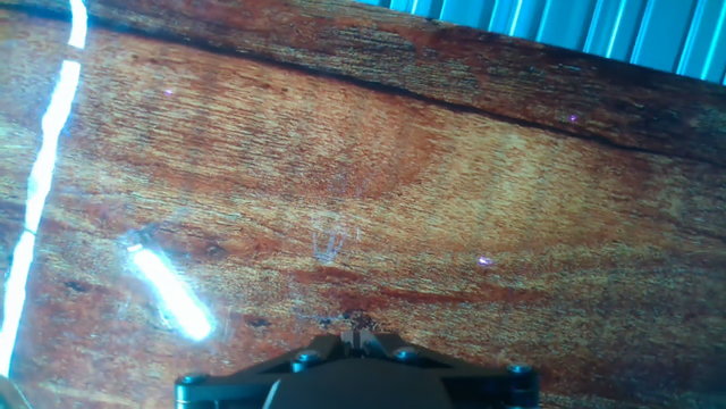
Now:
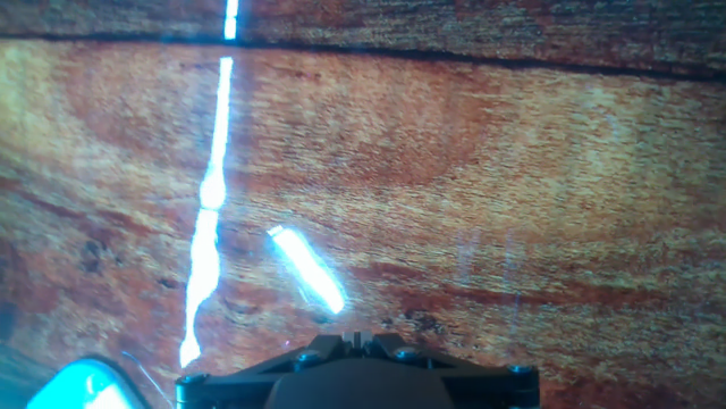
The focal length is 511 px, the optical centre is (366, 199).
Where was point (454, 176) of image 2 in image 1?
[400, 193]
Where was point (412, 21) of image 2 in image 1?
[378, 58]
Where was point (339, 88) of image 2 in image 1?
[304, 104]
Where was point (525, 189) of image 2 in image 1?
[456, 207]
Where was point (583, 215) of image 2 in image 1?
[496, 231]
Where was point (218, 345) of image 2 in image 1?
[131, 354]
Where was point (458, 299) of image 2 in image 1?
[393, 299]
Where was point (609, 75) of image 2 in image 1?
[523, 126]
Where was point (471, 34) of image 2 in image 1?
[425, 78]
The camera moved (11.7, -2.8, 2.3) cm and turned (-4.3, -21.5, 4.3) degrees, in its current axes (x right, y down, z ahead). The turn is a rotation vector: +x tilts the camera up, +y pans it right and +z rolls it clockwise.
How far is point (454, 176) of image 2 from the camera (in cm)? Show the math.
Same point in image 1: (400, 193)
Lens distortion: small
With the camera's turn undone = (400, 193) rotated by (4.3, 21.5, -4.3) degrees = (606, 141)
Disparity in x = 606 − 454 = 152 px
Pixels from centre = 606 − 366 = 240 px
Depth = (focal length × move right − pixels from centre × move ahead) ÷ disparity = (511 × 11.7 − 240 × 2.3) ÷ 152 = (5978.7 − 552) ÷ 152 = 5426.7 ÷ 152 = 35.7 cm
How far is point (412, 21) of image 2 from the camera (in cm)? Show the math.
Same point in image 1: (378, 58)
Lens distortion: small
With the camera's turn undone = (378, 58) rotated by (4.3, 21.5, -4.3) degrees = (570, -6)
Disparity in x = 570 − 412 = 158 px
Pixels from centre = 570 − 366 = 204 px
Depth = (focal length × move right − pixels from centre × move ahead) ÷ disparity = (511 × 11.7 − 204 × 2.3) ÷ 158 = (5978.7 − 469.2) ÷ 158 = 5509.5 ÷ 158 = 34.9 cm
